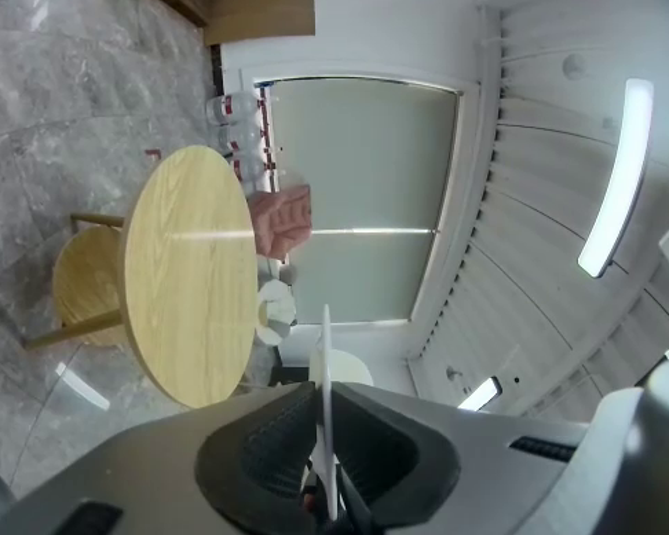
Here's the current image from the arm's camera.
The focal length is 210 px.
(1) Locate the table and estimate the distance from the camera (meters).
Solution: (192,275), 0.31 metres
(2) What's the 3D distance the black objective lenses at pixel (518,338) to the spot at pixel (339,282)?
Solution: This photo doesn't show any black objective lenses.
